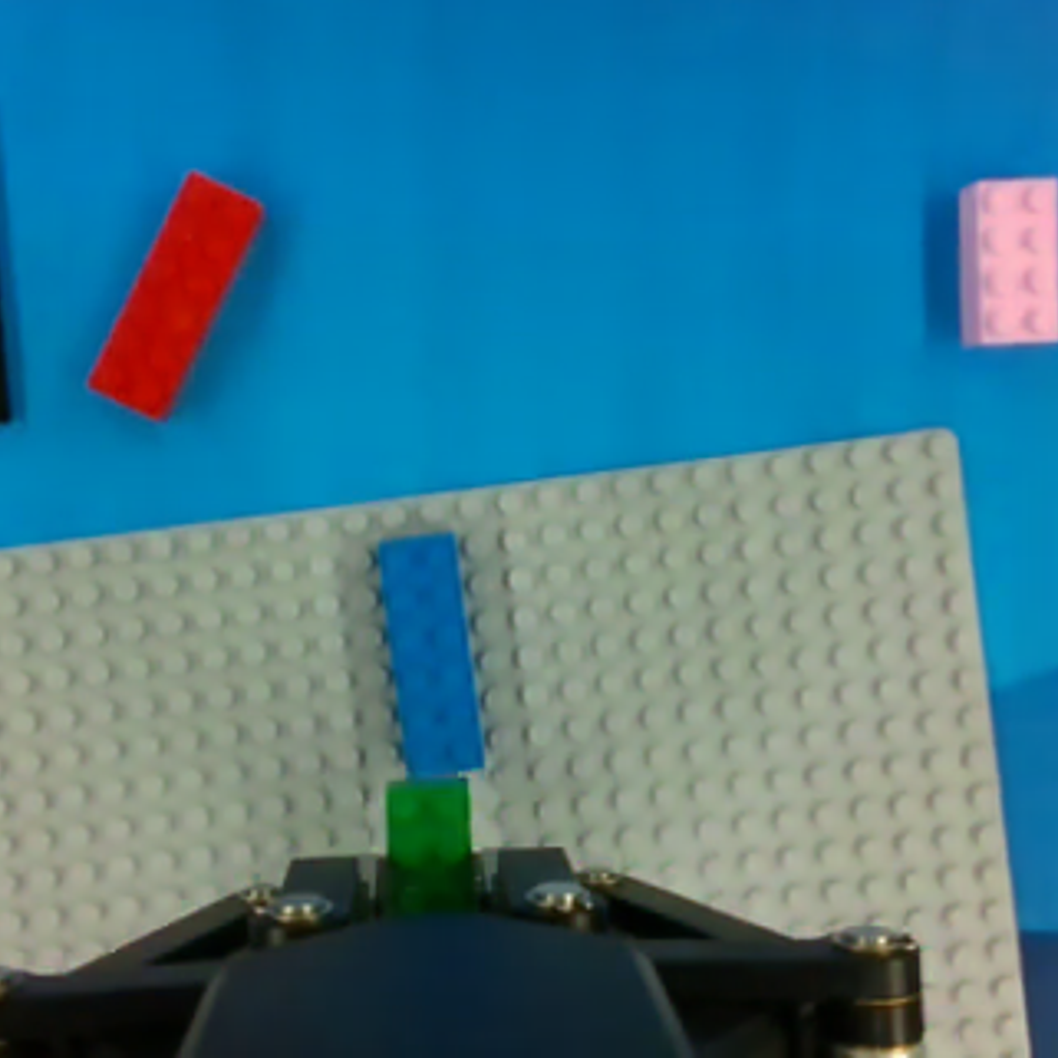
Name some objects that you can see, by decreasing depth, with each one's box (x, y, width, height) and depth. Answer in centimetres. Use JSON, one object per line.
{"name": "red lego brick", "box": [89, 171, 175, 248], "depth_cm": 29.6}
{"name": "blue lego brick", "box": [379, 534, 106, 244], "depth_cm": 29.5}

